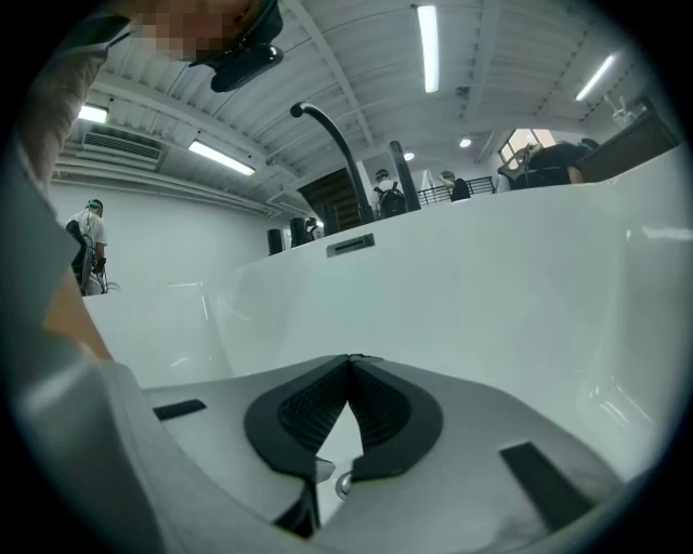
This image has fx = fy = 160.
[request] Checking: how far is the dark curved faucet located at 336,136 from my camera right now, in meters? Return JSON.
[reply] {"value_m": 0.347}
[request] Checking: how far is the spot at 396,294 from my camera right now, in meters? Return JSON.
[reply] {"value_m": 0.317}
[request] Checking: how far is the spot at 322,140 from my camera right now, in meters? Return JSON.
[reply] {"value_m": 2.414}
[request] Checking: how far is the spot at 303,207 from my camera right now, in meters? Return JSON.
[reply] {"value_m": 4.588}
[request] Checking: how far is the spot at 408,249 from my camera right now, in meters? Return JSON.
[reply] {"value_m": 0.309}
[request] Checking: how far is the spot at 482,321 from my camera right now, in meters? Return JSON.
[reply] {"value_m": 0.251}
